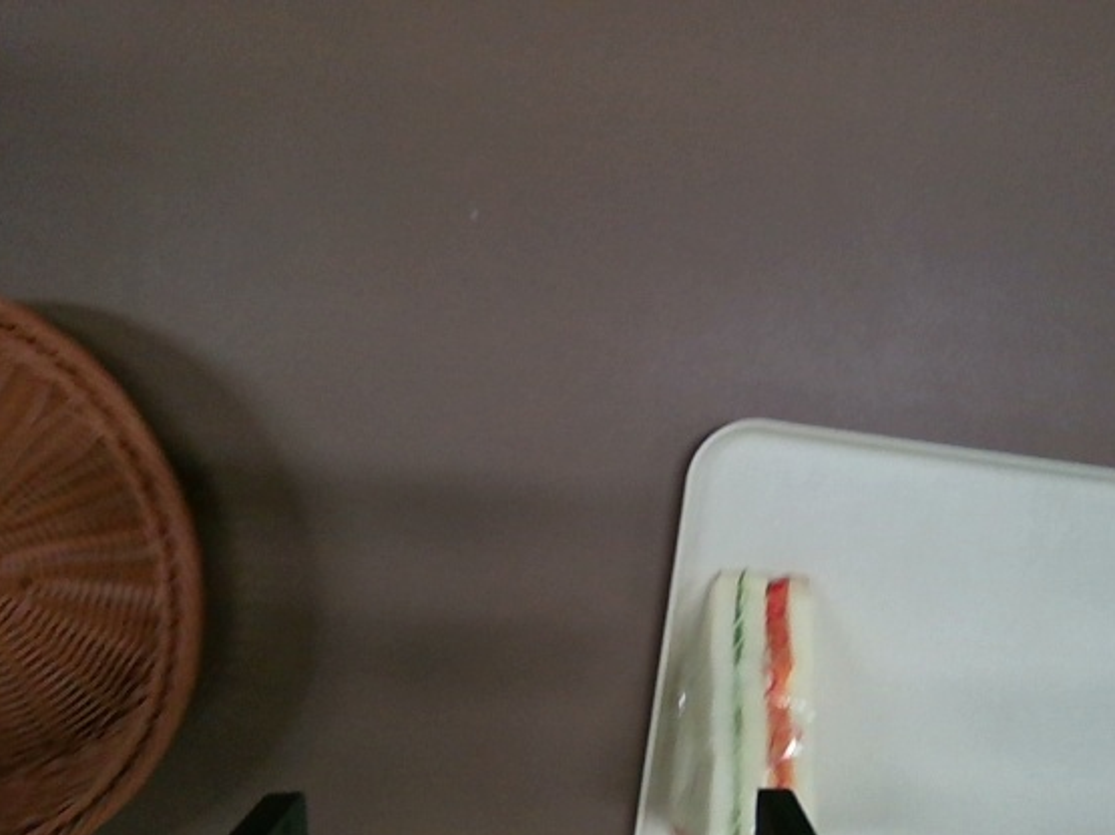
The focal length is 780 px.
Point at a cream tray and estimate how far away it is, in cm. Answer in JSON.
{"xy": [1041, 665], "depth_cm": 41.4}
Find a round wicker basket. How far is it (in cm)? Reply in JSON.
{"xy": [73, 605], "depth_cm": 39.9}
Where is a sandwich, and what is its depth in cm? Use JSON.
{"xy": [744, 715], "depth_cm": 35.4}
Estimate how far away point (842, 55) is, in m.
0.39
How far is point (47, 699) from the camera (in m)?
0.40
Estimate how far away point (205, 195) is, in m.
0.39
